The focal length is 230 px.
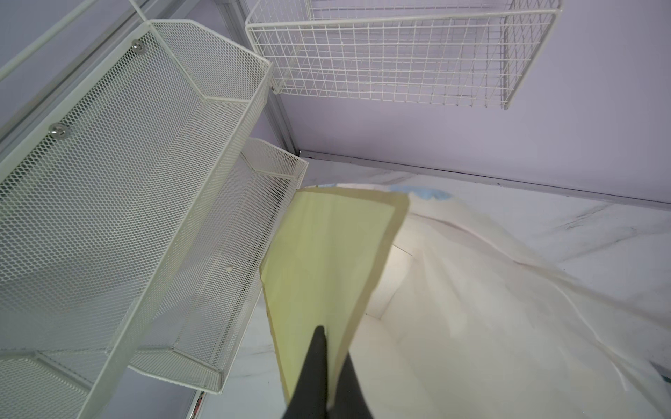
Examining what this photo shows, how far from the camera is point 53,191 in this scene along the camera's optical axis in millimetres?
213

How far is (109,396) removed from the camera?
0.174 meters

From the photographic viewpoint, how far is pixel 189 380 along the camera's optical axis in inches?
10.97

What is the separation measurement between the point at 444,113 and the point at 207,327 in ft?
1.812

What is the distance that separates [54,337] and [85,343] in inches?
1.30

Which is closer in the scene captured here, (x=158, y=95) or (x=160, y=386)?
(x=158, y=95)

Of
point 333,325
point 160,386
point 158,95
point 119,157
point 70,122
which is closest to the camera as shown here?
point 333,325

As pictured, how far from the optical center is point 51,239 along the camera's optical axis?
0.713 feet

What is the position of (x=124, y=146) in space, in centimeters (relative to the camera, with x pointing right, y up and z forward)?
(-22.6, 6.2, 26.0)

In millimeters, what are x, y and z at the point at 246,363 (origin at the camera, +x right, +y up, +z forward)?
(-161, -285, 457)

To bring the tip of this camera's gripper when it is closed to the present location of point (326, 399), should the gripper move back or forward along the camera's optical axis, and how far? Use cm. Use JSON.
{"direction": "back", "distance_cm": 2.8}

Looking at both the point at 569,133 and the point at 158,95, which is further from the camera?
the point at 569,133

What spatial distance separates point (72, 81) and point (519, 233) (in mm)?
699

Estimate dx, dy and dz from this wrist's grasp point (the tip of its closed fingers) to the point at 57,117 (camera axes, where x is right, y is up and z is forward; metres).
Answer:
(-0.240, 0.125, 0.115)

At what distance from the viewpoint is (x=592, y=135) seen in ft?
1.326

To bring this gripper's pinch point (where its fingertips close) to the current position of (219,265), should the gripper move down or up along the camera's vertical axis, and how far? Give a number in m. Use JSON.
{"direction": "down", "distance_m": 0.047}

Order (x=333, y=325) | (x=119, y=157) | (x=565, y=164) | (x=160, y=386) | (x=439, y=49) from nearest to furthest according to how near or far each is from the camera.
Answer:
1. (x=333, y=325)
2. (x=119, y=157)
3. (x=439, y=49)
4. (x=160, y=386)
5. (x=565, y=164)

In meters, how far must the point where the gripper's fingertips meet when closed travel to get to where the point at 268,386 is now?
0.443

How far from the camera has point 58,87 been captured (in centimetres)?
21.5

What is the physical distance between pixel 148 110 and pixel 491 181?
0.646m

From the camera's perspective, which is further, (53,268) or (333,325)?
(53,268)

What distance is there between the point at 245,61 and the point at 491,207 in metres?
0.532

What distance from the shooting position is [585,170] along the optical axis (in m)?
0.466

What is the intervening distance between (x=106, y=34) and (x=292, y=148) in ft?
1.446

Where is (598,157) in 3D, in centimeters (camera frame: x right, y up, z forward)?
(49.7, 8.3, 43.5)

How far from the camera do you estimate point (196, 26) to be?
24.3 cm

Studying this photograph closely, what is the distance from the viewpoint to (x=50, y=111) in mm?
211
